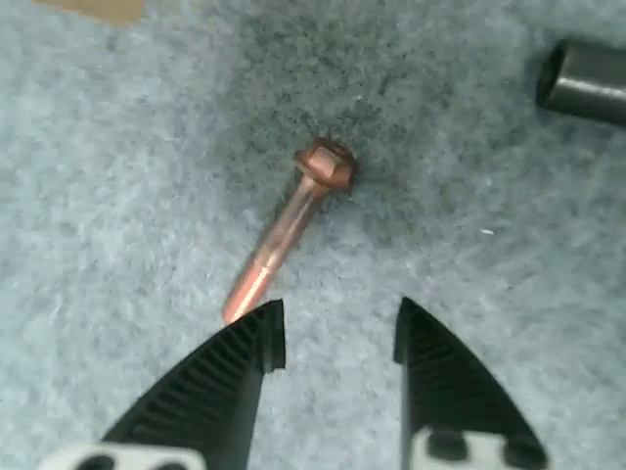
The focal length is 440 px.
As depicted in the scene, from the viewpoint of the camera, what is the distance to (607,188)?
0.418 feet

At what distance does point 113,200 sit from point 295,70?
0.078 meters

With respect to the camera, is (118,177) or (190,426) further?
(118,177)

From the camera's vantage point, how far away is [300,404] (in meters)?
0.160

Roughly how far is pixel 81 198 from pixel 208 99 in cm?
6.0

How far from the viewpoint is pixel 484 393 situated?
0.281ft

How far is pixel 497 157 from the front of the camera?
0.421ft

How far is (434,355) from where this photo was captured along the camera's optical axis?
100mm

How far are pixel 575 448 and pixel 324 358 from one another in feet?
0.303

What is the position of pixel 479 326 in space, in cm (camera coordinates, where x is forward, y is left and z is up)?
(14.3, -5.6, -3.1)

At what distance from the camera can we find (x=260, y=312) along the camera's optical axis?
4.78 inches

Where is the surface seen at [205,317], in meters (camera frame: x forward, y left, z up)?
(0.166, 0.037, -0.033)

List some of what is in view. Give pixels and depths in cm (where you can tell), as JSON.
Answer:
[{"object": "sleeve", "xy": [584, 80], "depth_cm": 11.2}, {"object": "copper bolt", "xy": [294, 225]}]

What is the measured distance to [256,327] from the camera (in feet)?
0.378

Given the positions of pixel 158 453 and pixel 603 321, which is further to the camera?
pixel 603 321

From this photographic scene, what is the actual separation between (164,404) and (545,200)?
0.115 meters

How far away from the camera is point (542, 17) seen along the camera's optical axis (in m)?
0.117
